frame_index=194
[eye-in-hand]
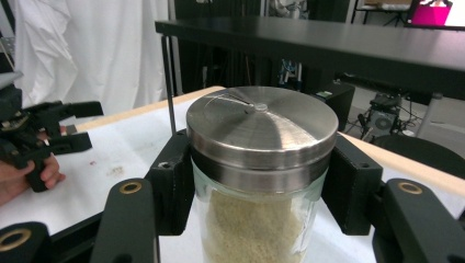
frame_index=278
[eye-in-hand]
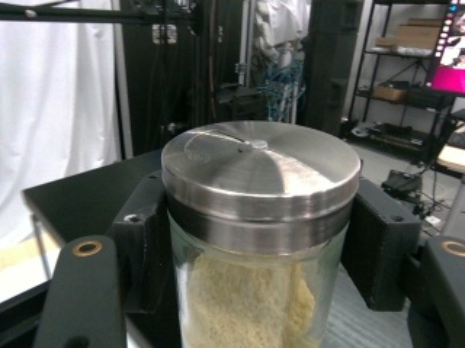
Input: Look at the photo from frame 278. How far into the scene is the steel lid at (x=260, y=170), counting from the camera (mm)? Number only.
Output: 74
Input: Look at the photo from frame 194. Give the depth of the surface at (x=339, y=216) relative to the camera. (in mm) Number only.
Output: 79
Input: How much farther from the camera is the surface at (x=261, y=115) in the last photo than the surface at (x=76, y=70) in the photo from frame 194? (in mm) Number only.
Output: 714
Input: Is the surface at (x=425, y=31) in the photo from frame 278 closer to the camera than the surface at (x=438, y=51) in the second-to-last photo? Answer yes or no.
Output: No.
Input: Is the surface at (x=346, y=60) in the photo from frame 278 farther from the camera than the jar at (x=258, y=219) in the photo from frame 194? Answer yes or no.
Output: Yes.
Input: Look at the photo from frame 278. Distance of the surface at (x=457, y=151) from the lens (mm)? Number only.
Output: 1131
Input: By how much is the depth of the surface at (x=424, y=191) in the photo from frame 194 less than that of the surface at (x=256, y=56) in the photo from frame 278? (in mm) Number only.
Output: 2512
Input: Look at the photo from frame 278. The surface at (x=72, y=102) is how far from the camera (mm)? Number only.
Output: 1532
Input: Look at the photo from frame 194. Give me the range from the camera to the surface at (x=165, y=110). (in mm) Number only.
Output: 587
